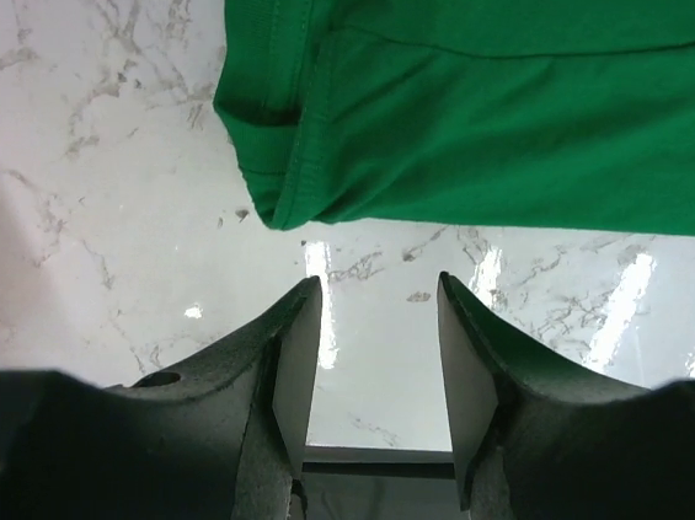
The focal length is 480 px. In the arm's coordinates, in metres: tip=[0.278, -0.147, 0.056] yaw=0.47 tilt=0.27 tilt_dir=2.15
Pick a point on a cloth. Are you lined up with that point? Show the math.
Cloth: at (532, 78)
Spot straight below the gripper: (381, 216)
Offset right in the picture ≈ 0.048 m
Offset up in the picture ≈ 0.052 m
Picture right, in the arm's axes = (cos(yaw), sin(yaw)) = (cos(0.47), sin(0.47)) = (0.892, 0.453)
Picture up, in the arm's axes = (-sin(yaw), cos(yaw)) = (-0.453, 0.892)
Move = offset right * picture right + offset up * picture up = 0.048 * (0.892, 0.453) + 0.052 * (-0.453, 0.892) = (0.019, 0.068) m
Goal = tip + move = (0.278, -0.147) + (0.019, 0.068) = (0.297, -0.079) m
Distance to move = sqrt(0.019^2 + 0.068^2) = 0.071 m
Lined up (within 0.02 m)? 0.071 >= 0.02, so no
